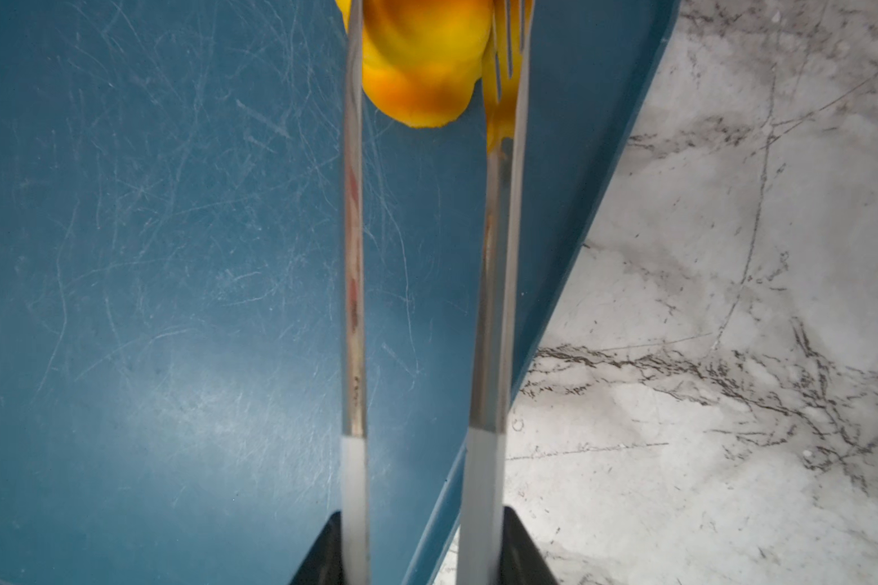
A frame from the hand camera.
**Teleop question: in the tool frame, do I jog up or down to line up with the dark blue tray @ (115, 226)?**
up

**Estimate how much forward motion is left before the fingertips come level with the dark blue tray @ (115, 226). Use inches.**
roughly 4.0 inches

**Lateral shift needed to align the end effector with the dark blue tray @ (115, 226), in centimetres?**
13.5 centimetres left

